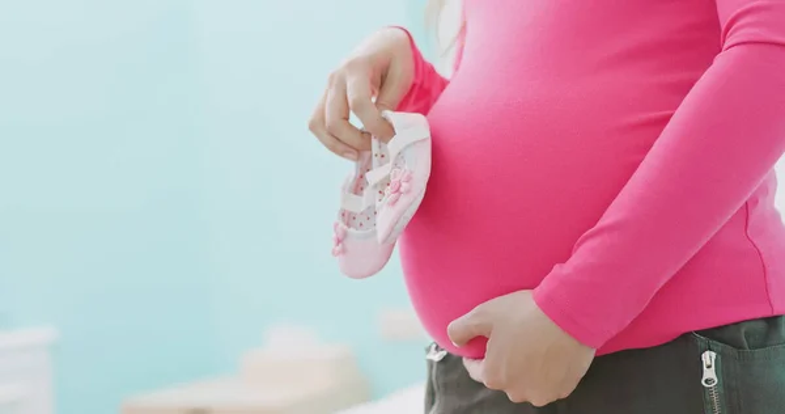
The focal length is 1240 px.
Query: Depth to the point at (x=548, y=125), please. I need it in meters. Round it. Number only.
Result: 0.91
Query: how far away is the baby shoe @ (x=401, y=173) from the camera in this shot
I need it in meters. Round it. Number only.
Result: 0.95
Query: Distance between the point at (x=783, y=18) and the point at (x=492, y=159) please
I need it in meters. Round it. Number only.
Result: 0.23
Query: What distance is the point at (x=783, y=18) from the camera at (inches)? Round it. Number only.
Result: 33
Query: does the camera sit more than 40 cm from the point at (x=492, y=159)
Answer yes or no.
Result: yes
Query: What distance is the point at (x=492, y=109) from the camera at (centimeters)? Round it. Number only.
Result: 95
